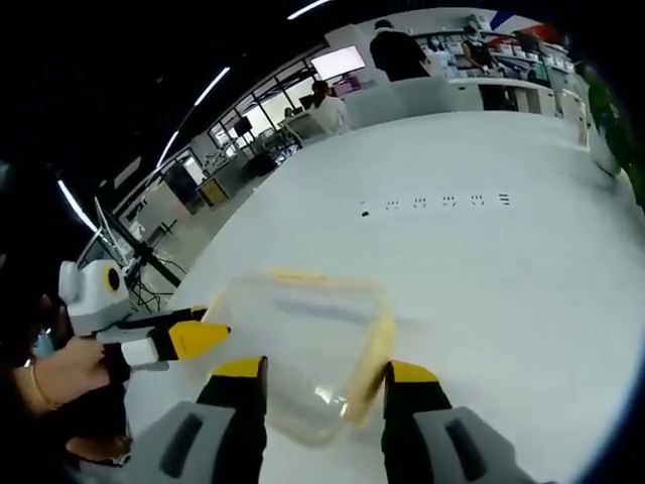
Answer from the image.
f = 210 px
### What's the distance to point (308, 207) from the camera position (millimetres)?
424 millimetres or so.

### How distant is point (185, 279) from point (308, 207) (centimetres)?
About 39.7 centimetres apart.

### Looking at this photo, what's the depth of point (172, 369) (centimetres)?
Roughly 27.0 centimetres from the viewpoint.

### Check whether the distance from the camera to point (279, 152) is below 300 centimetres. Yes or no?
no

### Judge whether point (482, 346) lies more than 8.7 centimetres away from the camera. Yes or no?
yes

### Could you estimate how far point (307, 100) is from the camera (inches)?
Roughly 143.2 inches from the viewpoint.

